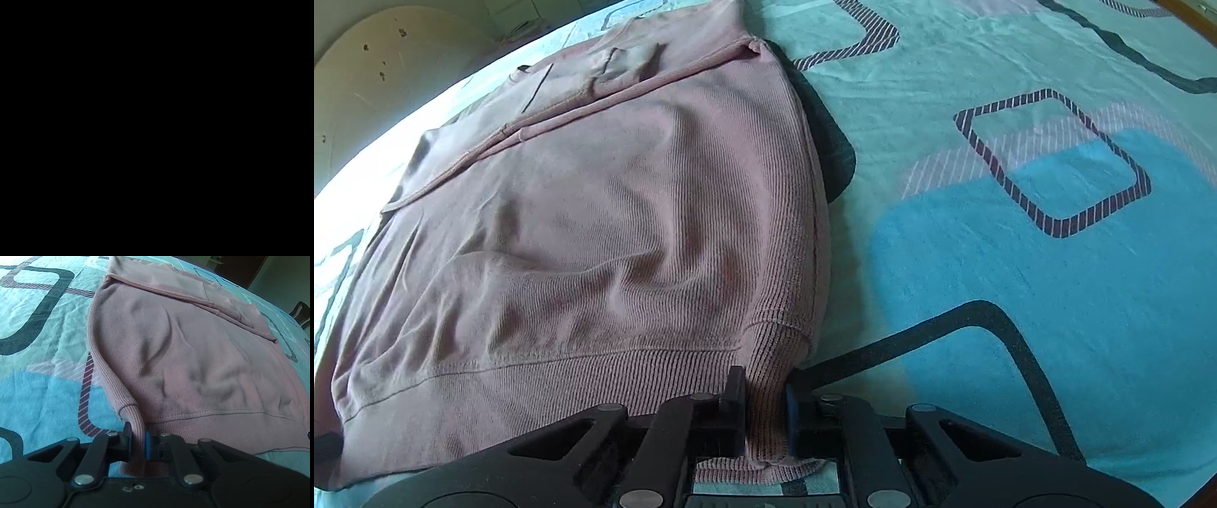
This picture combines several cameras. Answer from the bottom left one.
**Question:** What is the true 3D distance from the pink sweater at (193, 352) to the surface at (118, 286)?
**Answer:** around 194 mm

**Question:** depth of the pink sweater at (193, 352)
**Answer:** around 262 mm

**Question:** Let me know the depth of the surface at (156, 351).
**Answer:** around 231 mm

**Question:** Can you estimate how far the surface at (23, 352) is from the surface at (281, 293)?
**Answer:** around 3550 mm

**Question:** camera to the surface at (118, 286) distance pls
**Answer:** around 316 mm

